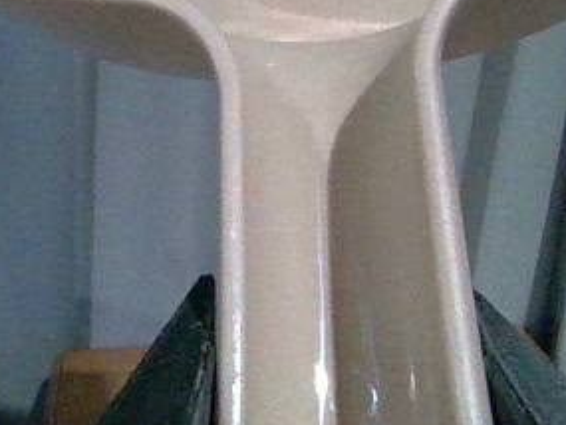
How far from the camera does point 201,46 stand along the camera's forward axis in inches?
4.01

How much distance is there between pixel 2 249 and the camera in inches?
27.62

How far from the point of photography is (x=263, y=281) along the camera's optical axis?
9.1 cm

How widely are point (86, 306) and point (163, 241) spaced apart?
109 mm

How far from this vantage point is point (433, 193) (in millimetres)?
86

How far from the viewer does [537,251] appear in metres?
0.784

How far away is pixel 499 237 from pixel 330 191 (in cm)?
70.1

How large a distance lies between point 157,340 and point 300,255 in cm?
2.1

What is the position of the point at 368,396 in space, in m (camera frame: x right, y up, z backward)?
(0.010, -0.021, -0.093)

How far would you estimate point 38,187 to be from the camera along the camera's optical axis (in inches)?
27.65

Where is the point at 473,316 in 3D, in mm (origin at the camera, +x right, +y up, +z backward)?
(19, -10, -82)

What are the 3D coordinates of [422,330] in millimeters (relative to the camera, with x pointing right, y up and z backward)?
(15, -12, -85)

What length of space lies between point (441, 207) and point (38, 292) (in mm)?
702

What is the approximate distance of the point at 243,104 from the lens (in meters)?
0.097

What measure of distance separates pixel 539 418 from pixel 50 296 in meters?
0.719

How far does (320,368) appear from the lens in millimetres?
93

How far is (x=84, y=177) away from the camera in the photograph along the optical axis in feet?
2.350
